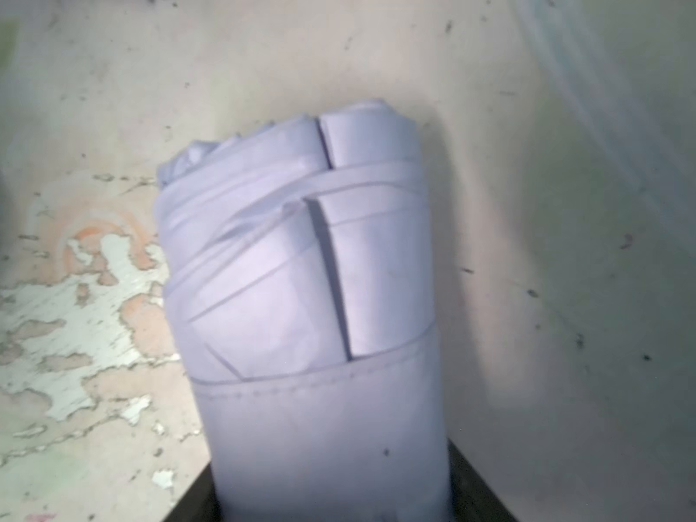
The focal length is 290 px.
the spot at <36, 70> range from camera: 10 cm
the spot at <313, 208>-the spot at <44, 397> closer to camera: the spot at <313, 208>
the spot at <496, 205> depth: 10 cm
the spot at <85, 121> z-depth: 10 cm
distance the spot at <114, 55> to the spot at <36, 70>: 3 cm
